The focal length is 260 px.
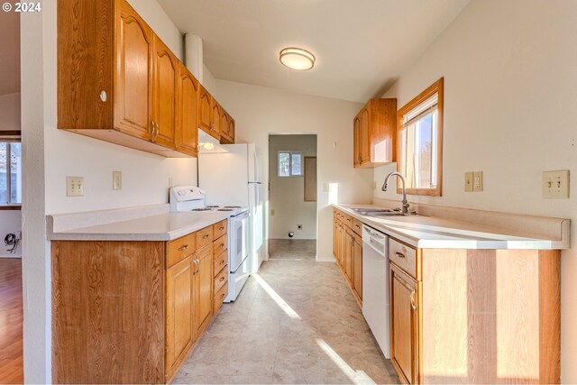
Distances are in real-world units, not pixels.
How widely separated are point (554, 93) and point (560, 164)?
320mm

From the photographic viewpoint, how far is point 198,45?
275 cm

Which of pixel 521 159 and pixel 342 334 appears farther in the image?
pixel 342 334

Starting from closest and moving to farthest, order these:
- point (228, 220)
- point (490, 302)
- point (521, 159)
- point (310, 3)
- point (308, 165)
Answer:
point (490, 302) < point (521, 159) < point (310, 3) < point (228, 220) < point (308, 165)

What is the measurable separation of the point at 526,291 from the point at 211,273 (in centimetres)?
189

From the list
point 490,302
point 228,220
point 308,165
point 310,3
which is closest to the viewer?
point 490,302

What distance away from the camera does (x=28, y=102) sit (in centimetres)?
125

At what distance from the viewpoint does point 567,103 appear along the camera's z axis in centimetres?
108

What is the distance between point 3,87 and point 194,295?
3.97 metres

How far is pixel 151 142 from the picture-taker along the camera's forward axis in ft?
5.51

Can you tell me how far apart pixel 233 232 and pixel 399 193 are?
1.86m

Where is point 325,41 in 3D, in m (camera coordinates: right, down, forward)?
(0.35, -1.42, 2.42)

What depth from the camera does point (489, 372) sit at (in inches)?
43.9

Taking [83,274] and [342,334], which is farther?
[342,334]

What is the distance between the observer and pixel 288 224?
18.6 feet

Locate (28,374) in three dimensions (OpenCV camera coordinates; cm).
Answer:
(-132, 92, 130)

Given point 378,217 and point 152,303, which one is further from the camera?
point 378,217

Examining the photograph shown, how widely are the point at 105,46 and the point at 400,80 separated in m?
2.79

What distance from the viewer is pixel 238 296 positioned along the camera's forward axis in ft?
8.72

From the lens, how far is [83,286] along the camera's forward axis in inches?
51.0

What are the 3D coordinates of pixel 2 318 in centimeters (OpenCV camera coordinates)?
(-234, 103, 209)

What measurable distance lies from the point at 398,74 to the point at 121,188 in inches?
116

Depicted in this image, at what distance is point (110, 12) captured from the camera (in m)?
1.30
